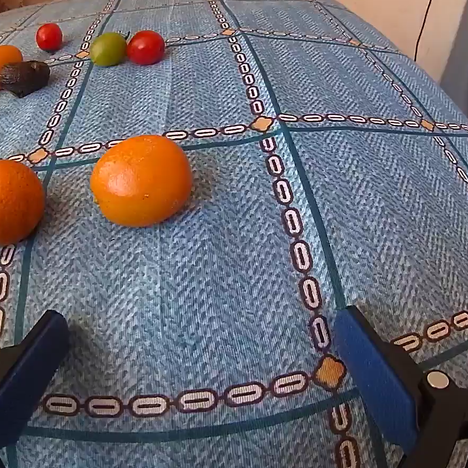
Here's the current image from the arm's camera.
Q: Would the left arm have the shorter reach to the red tomato at 146,47, if arms stood at the photo's left and right edges?
A: Yes.
Q: Cropping away the half of the image with the smooth orange at 5,54, which half would be kept, right or left?
A: Right.
Q: Coming at the large orange at 140,184 from the side opposite the smooth orange at 5,54: is that the right or left in the camera image?
A: Right.
Q: If this photo were flipped vertically, which side would the large orange at 140,184 be on, left or right?
A: Left.
Q: Turning the photo upside down by spinning it 180 degrees, on which side would the red tomato at 146,47 appear, right or left?
A: Right.
